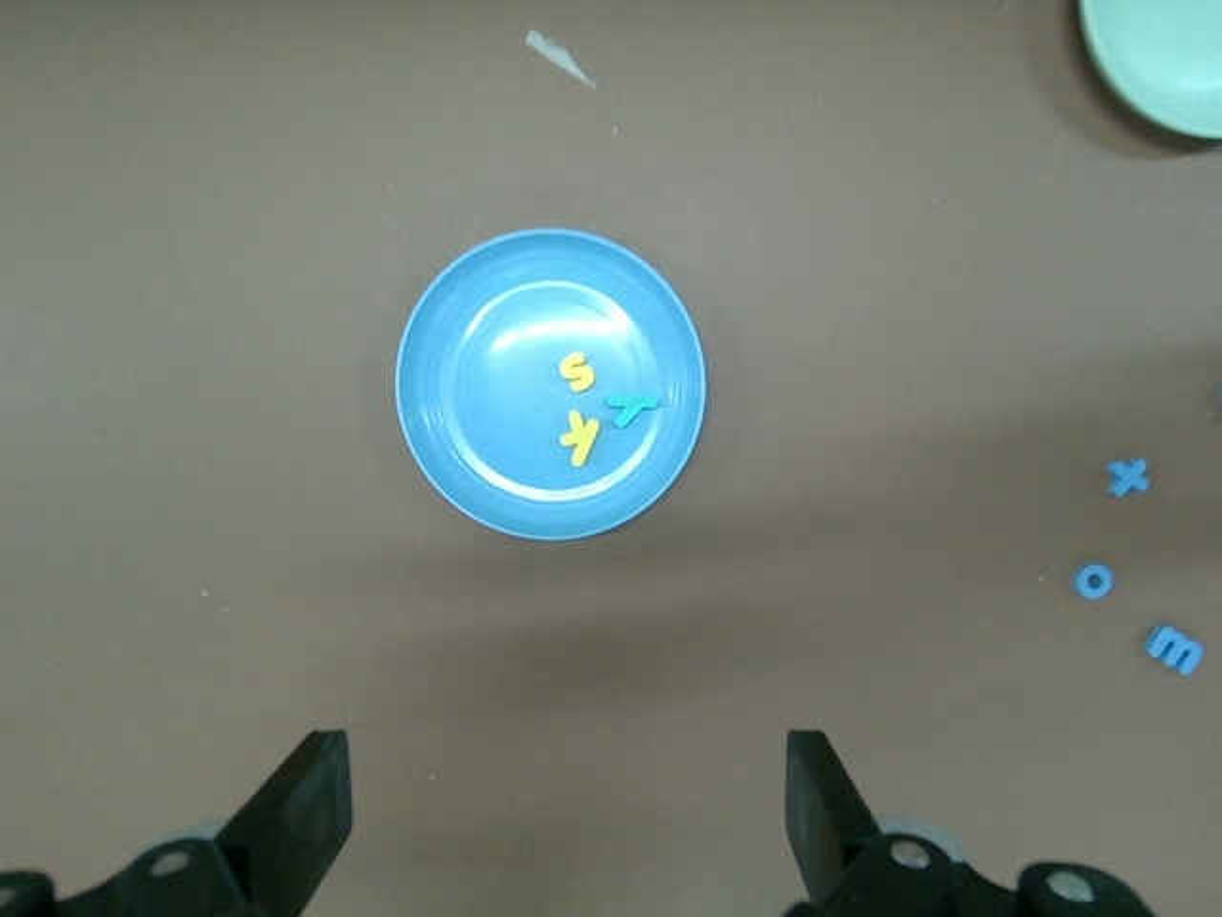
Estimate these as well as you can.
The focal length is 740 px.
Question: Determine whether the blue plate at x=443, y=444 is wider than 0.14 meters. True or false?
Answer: True.

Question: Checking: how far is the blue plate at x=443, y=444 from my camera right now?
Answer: 484 millimeters.

